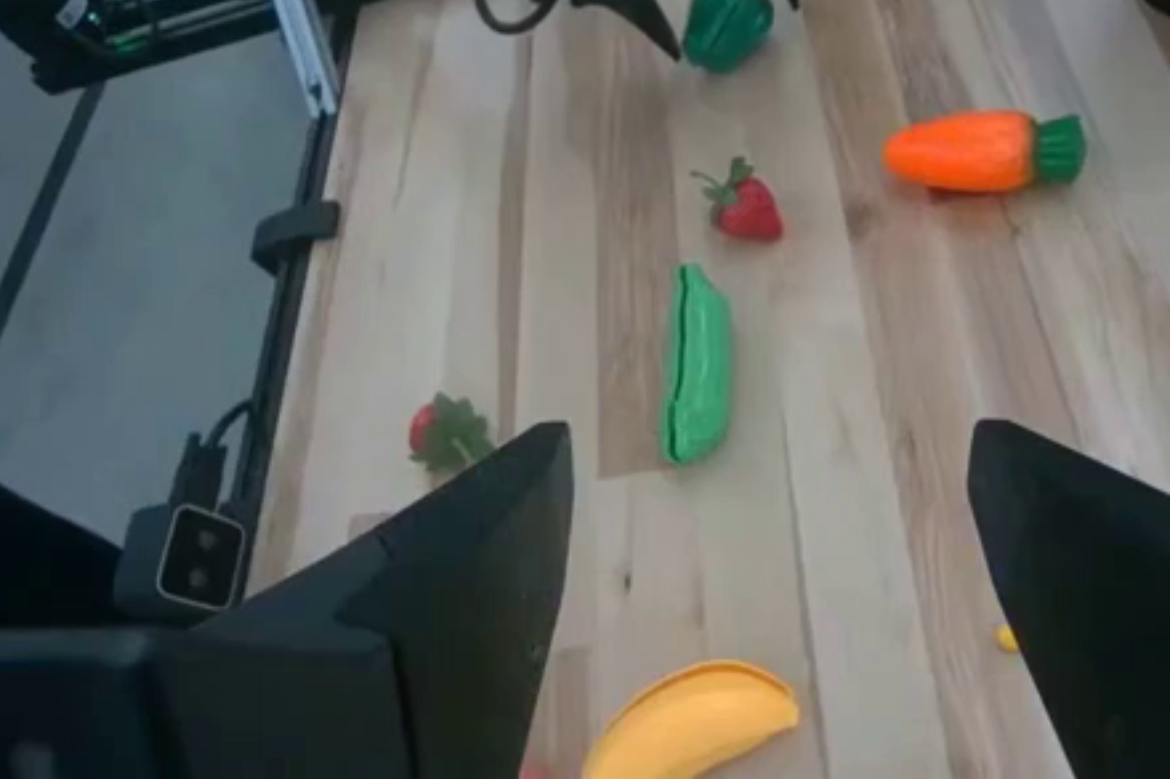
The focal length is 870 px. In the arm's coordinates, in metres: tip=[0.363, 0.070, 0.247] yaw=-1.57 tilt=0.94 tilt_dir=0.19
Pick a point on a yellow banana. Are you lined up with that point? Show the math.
Yellow banana: at (721, 703)
Where the gripper would land if lowered vertically: (887, 713)
Error right in the image ≈ -0.058 m
Error up in the image ≈ 0.002 m
Image right, in the arm's axes = (cos(yaw), sin(yaw)) = (cos(-1.57), sin(-1.57)) = (0.001, -1.000)
Image up, in the arm's axes = (-sin(yaw), cos(yaw)) = (1.000, 0.001)
Move = error right · image right + error up · image up = -0.058 · (0.001, -1.000) + 0.002 · (1.000, 0.001) = (0.002, 0.058) m
Goal = tip + move = (0.363, 0.070) + (0.002, 0.058) = (0.365, 0.128) m
Distance to move = √(0.002² + 0.058²) = 0.058 m
Lined up (within 0.02 m)? 0.058 ≥ 0.02, so no
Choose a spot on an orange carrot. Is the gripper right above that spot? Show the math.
Orange carrot: at (982, 152)
Where the gripper would land if lowered vertically: (887, 713)
Error right in the image ≈ 0.072 m
Error up in the image ≈ 0.234 m
Image right, in the arm's axes = (cos(yaw), sin(yaw)) = (cos(-1.57), sin(-1.57)) = (0.001, -1.000)
Image up, in the arm's axes = (-sin(yaw), cos(yaw)) = (1.000, 0.001)
Move = error right · image right + error up · image up = 0.072 · (0.001, -1.000) + 0.234 · (1.000, 0.001) = (0.234, -0.072) m
Goal = tip + move = (0.363, 0.070) + (0.234, -0.072) = (0.597, -0.002) m
Distance to move = √(0.234² + (-0.072)²) = 0.245 m
Lined up (within 0.02 m)? 0.245 ≥ 0.02, so no
